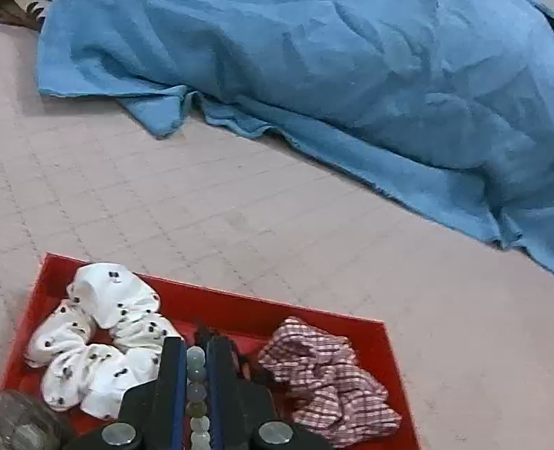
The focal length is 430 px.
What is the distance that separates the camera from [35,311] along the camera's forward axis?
0.654 feet

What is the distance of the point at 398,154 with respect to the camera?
1.892 ft

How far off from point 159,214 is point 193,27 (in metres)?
0.261

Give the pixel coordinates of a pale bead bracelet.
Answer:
(198, 415)

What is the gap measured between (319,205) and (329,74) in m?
0.174

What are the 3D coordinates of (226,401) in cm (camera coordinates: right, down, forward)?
(-1.0, 3.9, 8.9)

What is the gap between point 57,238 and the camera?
0.915 feet

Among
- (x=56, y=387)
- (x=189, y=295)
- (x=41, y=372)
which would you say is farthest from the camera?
(x=189, y=295)

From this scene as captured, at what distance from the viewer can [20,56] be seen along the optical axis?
0.450m

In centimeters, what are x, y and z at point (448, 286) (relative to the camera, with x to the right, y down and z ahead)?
(19.3, 6.5, 44.4)

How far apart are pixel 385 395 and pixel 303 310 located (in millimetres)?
81

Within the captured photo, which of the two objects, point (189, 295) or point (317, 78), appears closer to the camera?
point (189, 295)

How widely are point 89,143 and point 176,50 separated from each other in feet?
0.575

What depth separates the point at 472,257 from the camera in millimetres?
521

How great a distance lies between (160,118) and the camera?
438mm

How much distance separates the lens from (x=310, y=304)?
337 millimetres

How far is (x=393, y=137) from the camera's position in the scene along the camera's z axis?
1.837 feet

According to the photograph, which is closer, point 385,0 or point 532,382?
point 532,382
